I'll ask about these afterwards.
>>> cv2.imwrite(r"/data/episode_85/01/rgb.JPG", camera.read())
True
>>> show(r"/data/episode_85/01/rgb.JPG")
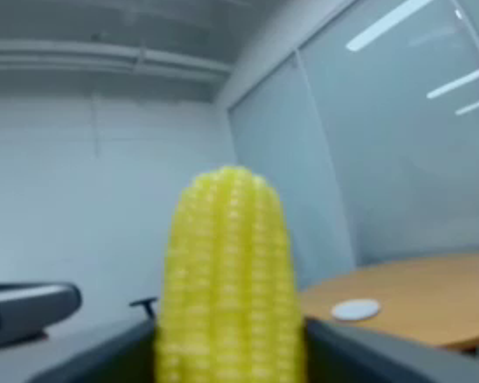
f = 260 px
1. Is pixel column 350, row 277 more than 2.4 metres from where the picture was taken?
no
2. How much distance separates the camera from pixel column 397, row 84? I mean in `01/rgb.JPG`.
That's 1.3 metres.
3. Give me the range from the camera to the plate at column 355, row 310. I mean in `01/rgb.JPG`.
0.7 metres or so.
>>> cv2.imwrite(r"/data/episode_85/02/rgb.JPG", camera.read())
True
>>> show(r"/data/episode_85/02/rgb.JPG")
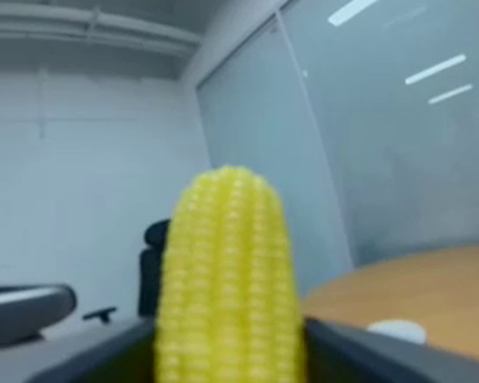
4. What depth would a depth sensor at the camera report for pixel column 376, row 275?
That's 1.0 metres.
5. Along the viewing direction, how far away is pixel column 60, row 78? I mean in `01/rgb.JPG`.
Around 2.2 metres.
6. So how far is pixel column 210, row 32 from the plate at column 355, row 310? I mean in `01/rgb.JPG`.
The distance is about 3.1 metres.
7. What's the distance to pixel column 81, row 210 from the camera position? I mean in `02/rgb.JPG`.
I'd estimate 1.8 metres.
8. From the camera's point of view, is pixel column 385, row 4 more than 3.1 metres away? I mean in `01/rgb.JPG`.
no
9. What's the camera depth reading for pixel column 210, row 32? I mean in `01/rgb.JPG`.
2.8 metres, roughly.
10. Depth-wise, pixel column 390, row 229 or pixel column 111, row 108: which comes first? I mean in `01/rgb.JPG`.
Pixel column 390, row 229.
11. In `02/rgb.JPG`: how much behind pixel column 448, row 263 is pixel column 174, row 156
Pixel column 174, row 156 is farther by 1.5 metres.
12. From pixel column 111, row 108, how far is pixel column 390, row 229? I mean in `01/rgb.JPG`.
It comes to 2.5 metres.
